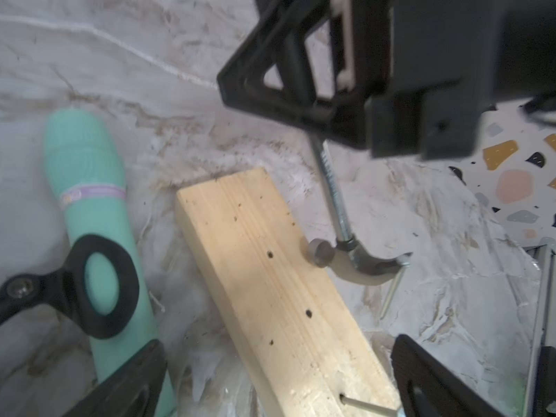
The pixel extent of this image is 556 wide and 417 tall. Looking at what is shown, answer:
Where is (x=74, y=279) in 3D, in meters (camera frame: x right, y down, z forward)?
(-0.109, 0.036, 0.124)

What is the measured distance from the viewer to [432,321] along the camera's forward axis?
0.250m

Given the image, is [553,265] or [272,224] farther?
[553,265]

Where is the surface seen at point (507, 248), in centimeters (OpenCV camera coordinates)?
(36.7, 6.0, 37.2)

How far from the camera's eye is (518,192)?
41.7 centimetres

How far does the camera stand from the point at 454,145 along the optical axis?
0.211 feet

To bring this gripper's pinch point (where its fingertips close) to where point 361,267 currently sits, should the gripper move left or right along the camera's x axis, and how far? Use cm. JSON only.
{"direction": "right", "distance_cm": 5.0}

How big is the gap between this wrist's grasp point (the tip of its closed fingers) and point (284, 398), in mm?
66

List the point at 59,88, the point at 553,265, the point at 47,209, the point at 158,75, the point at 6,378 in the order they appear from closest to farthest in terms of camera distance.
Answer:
the point at 6,378, the point at 47,209, the point at 59,88, the point at 158,75, the point at 553,265

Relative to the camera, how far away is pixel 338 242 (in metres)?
0.145

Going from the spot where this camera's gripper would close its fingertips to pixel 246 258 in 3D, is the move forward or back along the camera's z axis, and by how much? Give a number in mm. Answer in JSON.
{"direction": "forward", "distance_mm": 71}

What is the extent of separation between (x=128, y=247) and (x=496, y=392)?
1.220 feet

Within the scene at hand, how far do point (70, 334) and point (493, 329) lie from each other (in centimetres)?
41.9

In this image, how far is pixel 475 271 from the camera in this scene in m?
0.316

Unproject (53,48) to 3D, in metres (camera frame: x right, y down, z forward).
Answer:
(-0.217, -0.144, 0.230)

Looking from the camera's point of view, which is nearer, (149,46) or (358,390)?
(358,390)

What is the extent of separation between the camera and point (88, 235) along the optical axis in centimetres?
13.4

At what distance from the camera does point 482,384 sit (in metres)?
0.236

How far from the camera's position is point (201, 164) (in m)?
0.232

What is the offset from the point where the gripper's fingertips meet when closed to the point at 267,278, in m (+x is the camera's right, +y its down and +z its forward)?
(-0.008, -0.007, 0.070)

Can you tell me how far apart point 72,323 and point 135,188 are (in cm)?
9.9

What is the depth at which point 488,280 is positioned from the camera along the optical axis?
0.317 meters

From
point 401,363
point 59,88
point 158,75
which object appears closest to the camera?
point 401,363

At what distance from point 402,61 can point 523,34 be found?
0.041 m

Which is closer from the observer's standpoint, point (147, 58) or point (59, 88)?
point (59, 88)

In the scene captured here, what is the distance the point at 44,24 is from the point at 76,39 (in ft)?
0.095

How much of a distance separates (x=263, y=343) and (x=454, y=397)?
0.344ft
